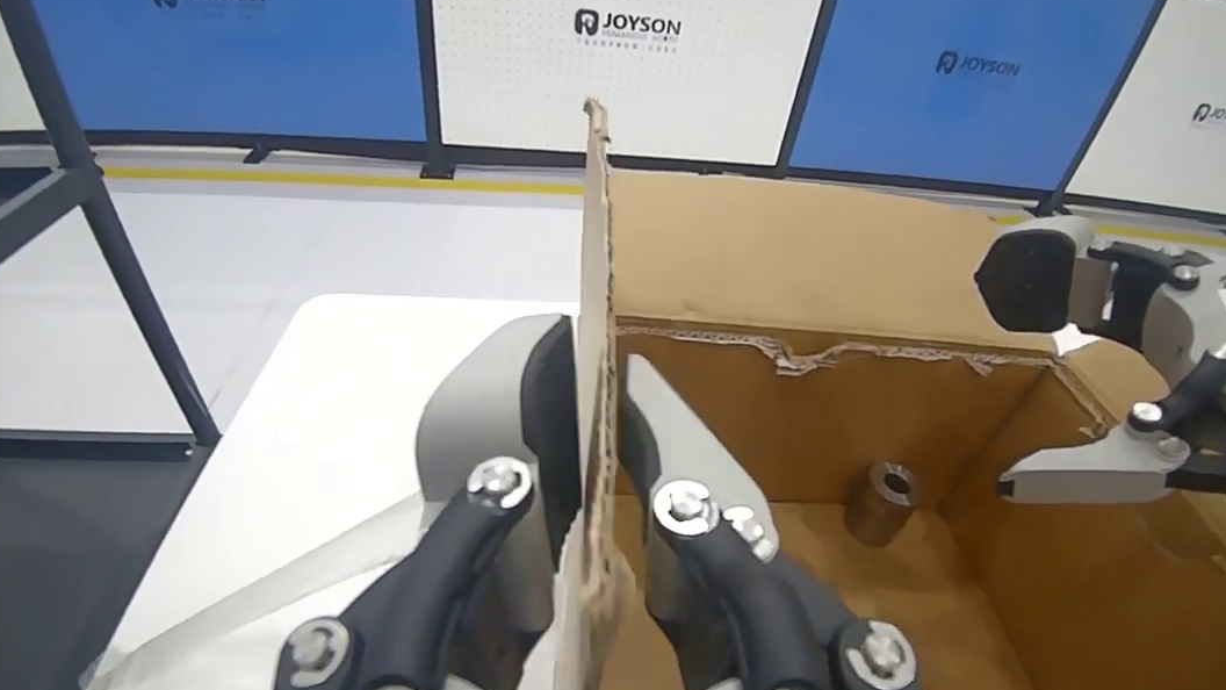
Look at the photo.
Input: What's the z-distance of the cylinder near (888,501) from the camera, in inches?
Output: Around 14.0 inches
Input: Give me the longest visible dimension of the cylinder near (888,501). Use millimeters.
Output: Around 57 millimeters
